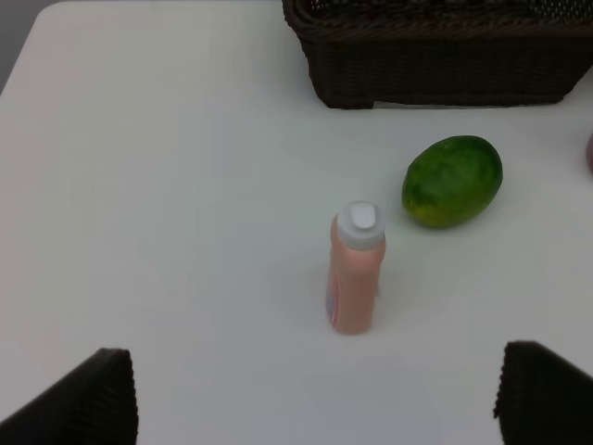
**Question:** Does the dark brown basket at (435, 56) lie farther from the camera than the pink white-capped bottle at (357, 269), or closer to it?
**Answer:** farther

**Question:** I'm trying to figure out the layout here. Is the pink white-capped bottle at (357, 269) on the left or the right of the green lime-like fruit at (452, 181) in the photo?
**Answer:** left

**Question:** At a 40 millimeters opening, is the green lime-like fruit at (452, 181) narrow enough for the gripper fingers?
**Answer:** no

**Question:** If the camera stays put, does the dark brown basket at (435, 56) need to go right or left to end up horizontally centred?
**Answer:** left

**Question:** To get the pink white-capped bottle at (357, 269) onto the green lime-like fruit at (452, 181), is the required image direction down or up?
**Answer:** up

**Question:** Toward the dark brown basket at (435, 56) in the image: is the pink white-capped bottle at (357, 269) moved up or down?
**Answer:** up

